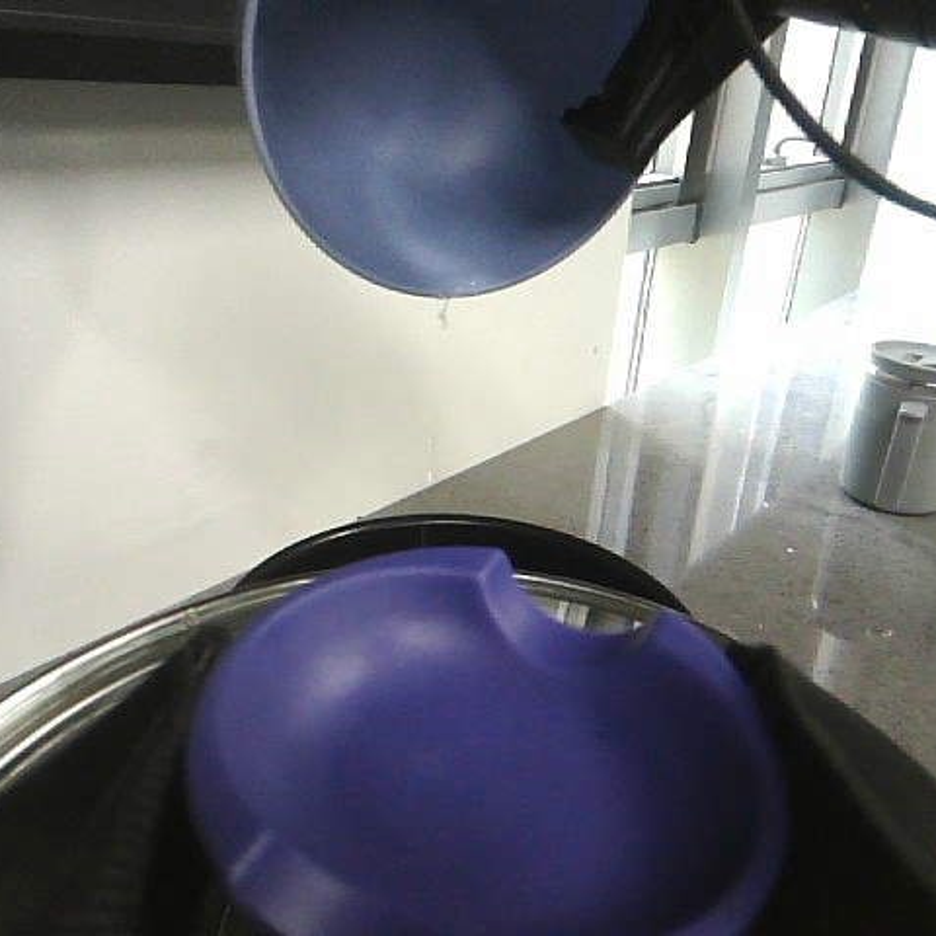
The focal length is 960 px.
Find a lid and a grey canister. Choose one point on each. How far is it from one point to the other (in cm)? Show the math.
Lid: at (917, 361), depth ≈ 77.8 cm
Grey canister: at (917, 400), depth ≈ 74.4 cm
Difference in the image plane ≈ 3.6 cm
Depth difference = 77.8 - 74.4 = 3.4 cm
Distance = √(difference in the image plane² + depth difference²) = √(3.6² + 3.4²) = 5.0 cm
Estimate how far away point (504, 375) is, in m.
0.788
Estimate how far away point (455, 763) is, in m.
0.089
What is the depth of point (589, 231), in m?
0.344
